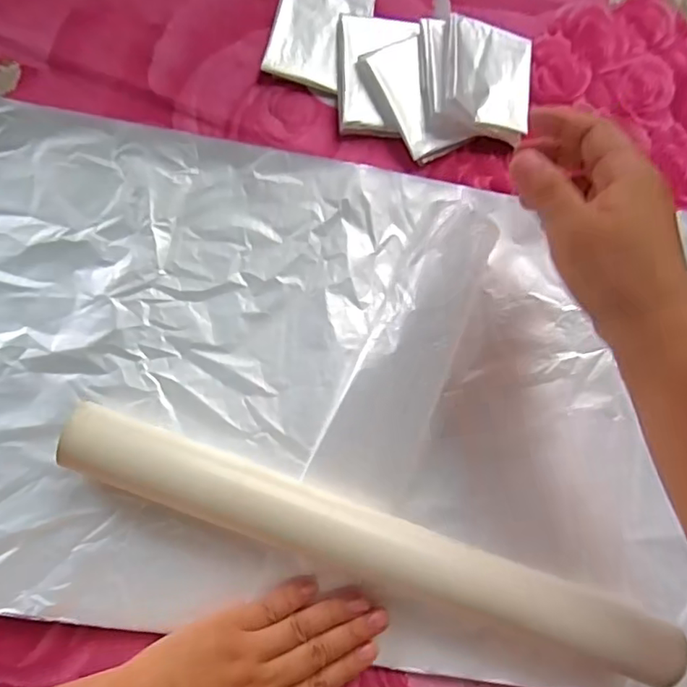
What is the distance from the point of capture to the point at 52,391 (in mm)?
317

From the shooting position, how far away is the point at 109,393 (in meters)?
0.32

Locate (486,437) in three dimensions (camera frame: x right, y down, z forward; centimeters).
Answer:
(9.0, 6.1, 35.4)

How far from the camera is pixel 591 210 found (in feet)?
0.89

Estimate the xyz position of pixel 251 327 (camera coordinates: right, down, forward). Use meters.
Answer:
(-0.059, -0.009, 0.345)

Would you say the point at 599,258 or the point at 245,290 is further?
the point at 245,290

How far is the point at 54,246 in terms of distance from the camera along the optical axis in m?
0.34

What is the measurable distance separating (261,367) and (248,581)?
0.13 m

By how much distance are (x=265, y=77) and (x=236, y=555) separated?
12.63 inches

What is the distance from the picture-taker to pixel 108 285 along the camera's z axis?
337 millimetres

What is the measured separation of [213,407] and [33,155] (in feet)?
0.66

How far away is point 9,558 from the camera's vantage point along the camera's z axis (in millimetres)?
291

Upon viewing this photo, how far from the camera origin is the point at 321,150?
0.39 m

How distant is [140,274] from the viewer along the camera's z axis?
1.117 feet

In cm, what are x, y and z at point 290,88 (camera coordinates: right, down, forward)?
(-3.9, -17.6, 39.8)

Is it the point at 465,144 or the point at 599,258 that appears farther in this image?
the point at 465,144

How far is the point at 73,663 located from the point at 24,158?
0.31 metres

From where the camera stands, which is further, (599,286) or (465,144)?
(465,144)

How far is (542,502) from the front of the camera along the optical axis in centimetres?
35.3

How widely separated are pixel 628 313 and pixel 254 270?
8.27 inches

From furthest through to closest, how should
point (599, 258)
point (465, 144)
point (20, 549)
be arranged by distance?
point (465, 144), point (20, 549), point (599, 258)

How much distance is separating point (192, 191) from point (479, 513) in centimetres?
27.2

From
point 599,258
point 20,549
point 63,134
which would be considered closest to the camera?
point 599,258
